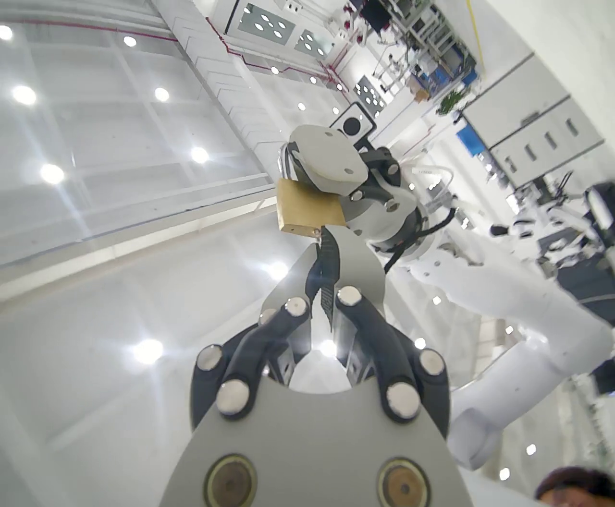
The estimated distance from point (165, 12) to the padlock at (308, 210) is six hundred seventy-eight centimetres.
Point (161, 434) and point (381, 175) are two hundred seventy-nine centimetres apart.
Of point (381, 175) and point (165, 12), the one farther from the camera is point (165, 12).
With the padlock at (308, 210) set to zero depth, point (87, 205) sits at two hundred forty-five centimetres.
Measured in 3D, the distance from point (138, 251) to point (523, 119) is three hundred ninety-one centimetres.
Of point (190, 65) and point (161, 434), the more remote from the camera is point (190, 65).
